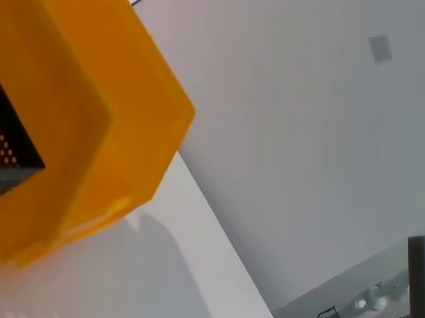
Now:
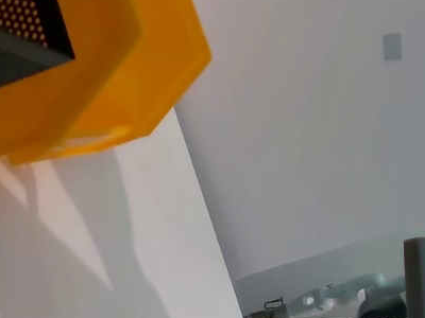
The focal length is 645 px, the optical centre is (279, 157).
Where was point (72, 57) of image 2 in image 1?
[43, 167]
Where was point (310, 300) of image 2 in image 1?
[362, 303]
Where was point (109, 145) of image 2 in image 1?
[115, 218]
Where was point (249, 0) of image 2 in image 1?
[230, 34]
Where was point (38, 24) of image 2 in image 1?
[3, 140]
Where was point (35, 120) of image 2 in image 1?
[29, 221]
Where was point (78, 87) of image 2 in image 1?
[62, 181]
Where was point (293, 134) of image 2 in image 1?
[302, 154]
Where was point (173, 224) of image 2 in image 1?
[200, 272]
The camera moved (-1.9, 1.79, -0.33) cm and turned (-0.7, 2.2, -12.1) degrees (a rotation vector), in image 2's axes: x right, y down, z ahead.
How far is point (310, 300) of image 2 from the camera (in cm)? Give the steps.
Match in image 1: (362, 303)
Lens distortion: small
Corrected for the turn = (362, 303) rotated by (0.7, -2.2, 12.1) degrees = (306, 306)
Shift in y = 306 - 300 = 6 px, too small to triangulate
Estimated depth ≈ 233.6 cm
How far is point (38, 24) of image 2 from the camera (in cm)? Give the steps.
Match in image 1: (3, 140)
Lens distortion: small
Corrected for the turn = (3, 140) rotated by (0.7, -2.2, 12.1) degrees = (-16, 71)
Shift in x = -16 - 38 = -54 px
Pixels from centre = -16 - 279 = -295 px
Depth = (focal length * move right - pixels from centre * move ahead) / shift = (645 * (-1.9) - (-295) * (-0.33)) / (-54) = (-1225.5 - 97.35) / (-54) = -1322.85 / (-54) = 24.5 cm
